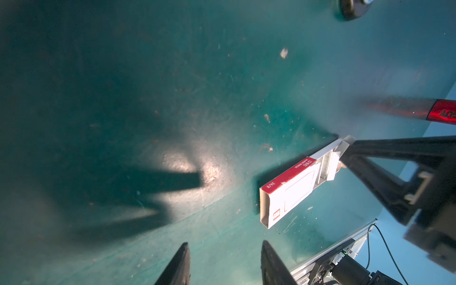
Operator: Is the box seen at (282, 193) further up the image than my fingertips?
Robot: yes
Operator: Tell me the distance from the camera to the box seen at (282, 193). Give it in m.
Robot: 0.140
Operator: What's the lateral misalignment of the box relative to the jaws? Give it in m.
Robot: 0.051 to the right
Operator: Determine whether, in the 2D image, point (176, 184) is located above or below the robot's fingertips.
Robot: above
